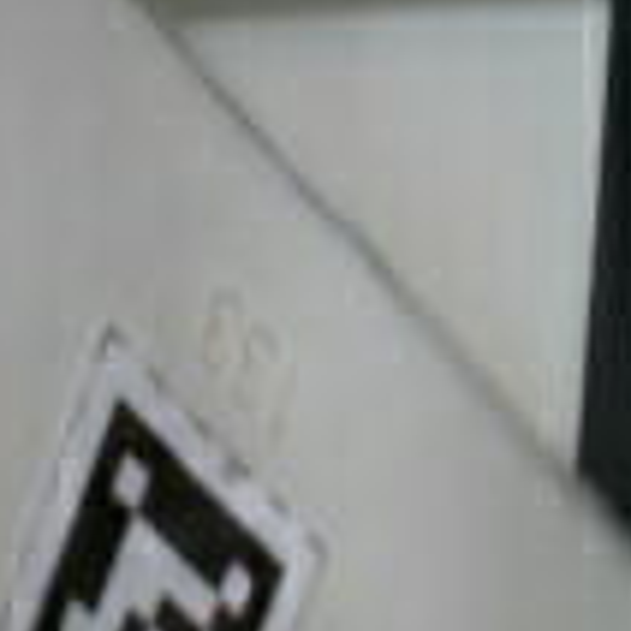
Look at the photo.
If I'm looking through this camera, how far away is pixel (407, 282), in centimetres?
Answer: About 12.9 cm.
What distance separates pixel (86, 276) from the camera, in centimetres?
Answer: About 8.7 cm.
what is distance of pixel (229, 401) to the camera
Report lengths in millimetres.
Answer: About 92 mm.
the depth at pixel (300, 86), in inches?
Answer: About 4.8 in.
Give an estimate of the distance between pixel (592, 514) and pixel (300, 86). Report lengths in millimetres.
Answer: About 47 mm.
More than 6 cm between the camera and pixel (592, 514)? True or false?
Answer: True.
